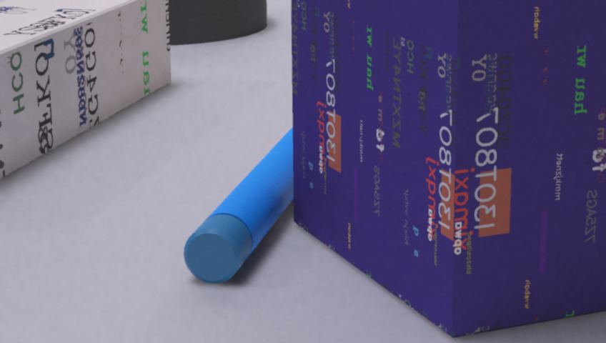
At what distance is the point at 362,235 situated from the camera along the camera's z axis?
1.142 feet

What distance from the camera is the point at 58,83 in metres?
0.470

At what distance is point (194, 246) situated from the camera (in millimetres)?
343

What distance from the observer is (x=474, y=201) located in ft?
0.997

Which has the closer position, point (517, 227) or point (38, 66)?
point (517, 227)

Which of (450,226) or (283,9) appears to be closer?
(450,226)

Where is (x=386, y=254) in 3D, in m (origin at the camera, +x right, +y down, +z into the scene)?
(0.020, 0.019, 0.337)

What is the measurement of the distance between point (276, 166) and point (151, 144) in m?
0.091

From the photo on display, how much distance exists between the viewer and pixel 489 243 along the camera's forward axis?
30.8 centimetres

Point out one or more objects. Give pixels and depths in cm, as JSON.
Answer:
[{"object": "marker", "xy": [243, 217], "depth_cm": 35.5}]

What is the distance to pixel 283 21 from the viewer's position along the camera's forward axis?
710 millimetres

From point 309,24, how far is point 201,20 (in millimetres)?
292

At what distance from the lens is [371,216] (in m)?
0.342

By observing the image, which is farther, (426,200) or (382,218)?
(382,218)

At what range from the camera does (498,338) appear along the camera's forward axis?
1.020 ft

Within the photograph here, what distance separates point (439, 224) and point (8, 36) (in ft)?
0.651

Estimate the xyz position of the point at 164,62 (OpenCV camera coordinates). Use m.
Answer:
(-0.054, -0.043, 0.560)
